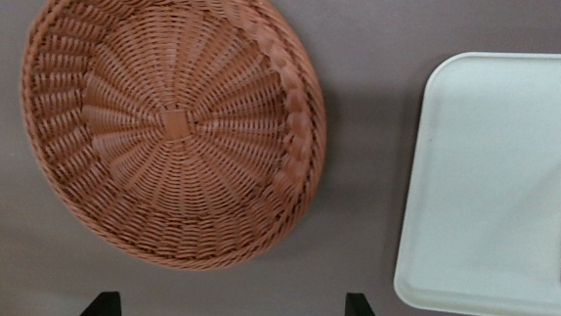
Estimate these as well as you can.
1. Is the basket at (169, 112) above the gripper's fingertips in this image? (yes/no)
Yes.
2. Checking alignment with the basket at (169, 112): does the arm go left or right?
Left.
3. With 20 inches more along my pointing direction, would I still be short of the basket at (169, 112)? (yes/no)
No.
